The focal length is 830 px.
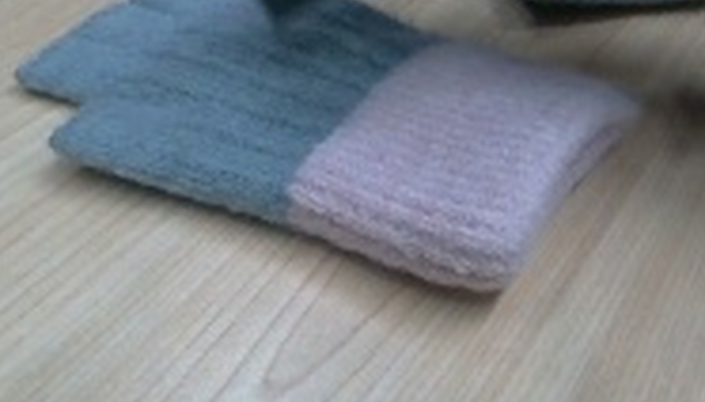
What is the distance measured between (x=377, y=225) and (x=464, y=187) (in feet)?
0.065

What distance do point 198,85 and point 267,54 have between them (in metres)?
0.023

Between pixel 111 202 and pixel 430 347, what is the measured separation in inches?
3.32

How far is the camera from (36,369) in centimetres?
16.1

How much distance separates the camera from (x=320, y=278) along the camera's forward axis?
18.2 centimetres

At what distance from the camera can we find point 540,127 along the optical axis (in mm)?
190

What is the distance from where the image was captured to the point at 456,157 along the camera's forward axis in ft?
0.604

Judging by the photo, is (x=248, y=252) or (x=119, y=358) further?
(x=248, y=252)

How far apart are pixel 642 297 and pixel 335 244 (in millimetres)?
65

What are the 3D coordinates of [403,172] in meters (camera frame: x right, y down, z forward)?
(0.011, -0.007, 0.182)

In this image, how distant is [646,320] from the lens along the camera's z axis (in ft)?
0.576

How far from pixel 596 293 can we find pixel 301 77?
91mm

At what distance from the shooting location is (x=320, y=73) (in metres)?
0.220

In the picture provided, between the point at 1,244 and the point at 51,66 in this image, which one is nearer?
the point at 1,244

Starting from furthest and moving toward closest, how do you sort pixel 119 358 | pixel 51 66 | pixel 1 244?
pixel 51 66, pixel 1 244, pixel 119 358

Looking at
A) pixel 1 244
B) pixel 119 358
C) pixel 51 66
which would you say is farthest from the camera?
pixel 51 66

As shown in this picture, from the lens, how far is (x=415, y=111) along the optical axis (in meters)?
0.198

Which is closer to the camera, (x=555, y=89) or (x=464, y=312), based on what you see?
(x=464, y=312)

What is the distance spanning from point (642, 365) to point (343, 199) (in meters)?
0.067

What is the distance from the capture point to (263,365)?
0.164 meters

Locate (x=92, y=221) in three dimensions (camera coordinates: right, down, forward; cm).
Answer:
(-6.2, 0.5, 19.3)

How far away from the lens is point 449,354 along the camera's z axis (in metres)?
0.167

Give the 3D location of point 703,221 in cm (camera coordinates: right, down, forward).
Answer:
(8.0, 0.4, 19.8)
